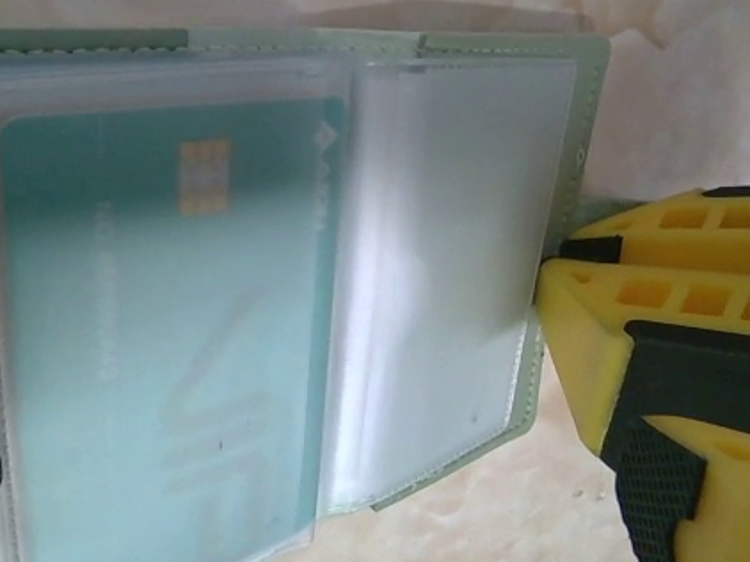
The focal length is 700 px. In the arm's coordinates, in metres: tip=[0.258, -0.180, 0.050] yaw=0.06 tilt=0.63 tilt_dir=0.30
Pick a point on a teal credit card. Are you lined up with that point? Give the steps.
Teal credit card: pixel (159, 310)
Spot straight below the gripper: (201, 345)
Error right in the picture ≈ -0.008 m
Error up in the picture ≈ 0.008 m
Picture right, in the arm's axes = (cos(yaw), sin(yaw)) = (cos(0.06), sin(0.06)) = (0.998, 0.060)
Picture up, in the arm's axes = (-sin(yaw), cos(yaw)) = (-0.060, 0.998)
Move = error right · picture right + error up · picture up = -0.008 · (0.998, 0.060) + 0.008 · (-0.060, 0.998) = (-0.008, 0.008) m
New position = tip + move = (0.258, -0.180) + (-0.008, 0.008) = (0.250, -0.172) m
Distance to move = √((-0.008)² + 0.008²) = 0.011 m
Lined up (within 0.02 m)? 0.011 < 0.02, so yes
